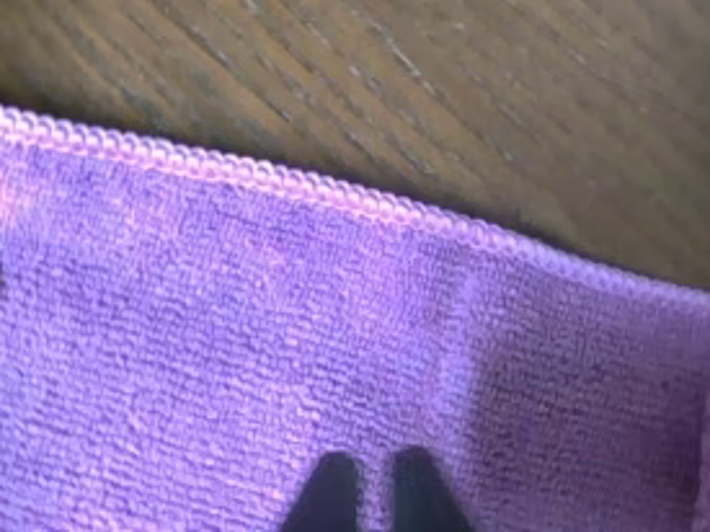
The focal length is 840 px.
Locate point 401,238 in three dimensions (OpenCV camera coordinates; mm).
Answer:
(8, -5, 149)

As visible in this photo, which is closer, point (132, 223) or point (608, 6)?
point (132, 223)

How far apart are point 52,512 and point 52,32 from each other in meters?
0.087

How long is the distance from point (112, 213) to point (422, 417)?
6.4cm

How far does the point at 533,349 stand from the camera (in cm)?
15.0

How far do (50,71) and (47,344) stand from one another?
0.172ft

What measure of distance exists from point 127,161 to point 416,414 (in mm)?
66

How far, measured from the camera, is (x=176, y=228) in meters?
0.143

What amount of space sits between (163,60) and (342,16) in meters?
0.035

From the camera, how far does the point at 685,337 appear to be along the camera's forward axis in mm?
153

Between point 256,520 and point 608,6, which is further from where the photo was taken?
point 608,6

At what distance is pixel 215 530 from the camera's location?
0.468ft

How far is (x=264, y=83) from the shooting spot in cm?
15.9

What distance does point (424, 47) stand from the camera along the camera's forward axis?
0.531 ft

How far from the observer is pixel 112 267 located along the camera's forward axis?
14.2 cm

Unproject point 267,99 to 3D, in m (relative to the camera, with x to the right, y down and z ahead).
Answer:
(-0.017, -0.032, 0.158)

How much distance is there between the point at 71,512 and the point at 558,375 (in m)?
0.086

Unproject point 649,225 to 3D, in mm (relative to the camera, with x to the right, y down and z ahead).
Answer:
(57, -8, 161)

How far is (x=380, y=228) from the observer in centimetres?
14.9

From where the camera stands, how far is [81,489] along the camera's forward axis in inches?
5.53
